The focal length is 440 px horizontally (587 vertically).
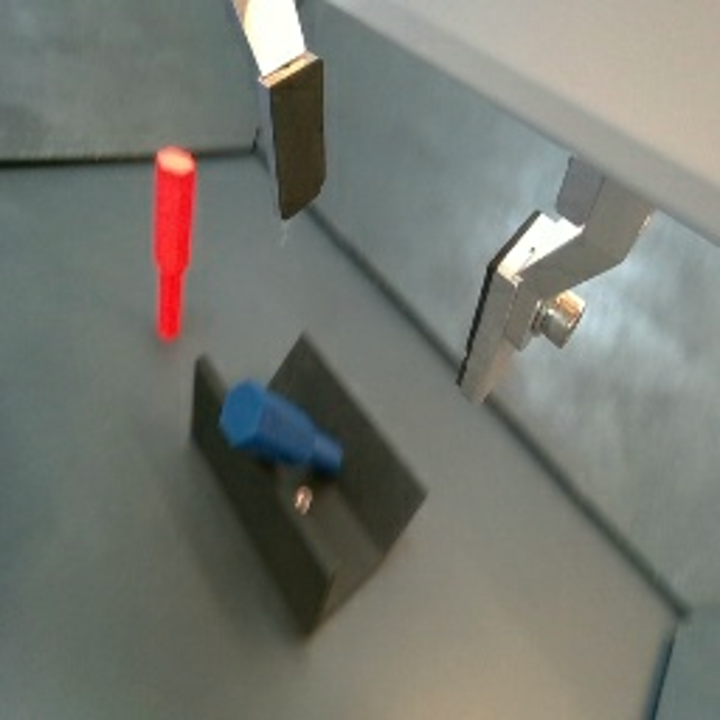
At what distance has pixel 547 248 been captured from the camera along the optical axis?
9.7cm

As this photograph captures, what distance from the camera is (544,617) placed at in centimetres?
27.8

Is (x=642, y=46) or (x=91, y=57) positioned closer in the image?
(x=642, y=46)

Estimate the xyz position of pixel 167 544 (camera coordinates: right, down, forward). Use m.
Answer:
(-0.098, 0.072, 0.233)

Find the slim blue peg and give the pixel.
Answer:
(285, 431)

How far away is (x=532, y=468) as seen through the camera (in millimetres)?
361

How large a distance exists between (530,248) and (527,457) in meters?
0.295

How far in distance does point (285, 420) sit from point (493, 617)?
0.162 m

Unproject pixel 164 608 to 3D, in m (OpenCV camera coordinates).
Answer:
(-0.091, 0.090, 0.214)

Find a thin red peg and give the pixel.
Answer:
[172,240]

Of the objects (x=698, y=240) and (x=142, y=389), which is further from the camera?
(x=698, y=240)

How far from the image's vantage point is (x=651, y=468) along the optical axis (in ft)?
1.105

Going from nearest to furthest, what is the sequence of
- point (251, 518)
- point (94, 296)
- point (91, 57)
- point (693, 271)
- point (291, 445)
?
point (291, 445)
point (251, 518)
point (94, 296)
point (693, 271)
point (91, 57)

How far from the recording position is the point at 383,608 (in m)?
0.249

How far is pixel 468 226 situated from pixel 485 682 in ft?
1.001

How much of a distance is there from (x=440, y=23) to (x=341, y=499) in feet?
0.747

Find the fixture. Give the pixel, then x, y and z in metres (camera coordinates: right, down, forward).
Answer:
(352,521), at (0.001, 0.073, 0.269)

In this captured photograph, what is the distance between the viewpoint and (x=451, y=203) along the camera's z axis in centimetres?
44.5

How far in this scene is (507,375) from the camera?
0.388m

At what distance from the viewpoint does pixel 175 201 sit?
0.877ft
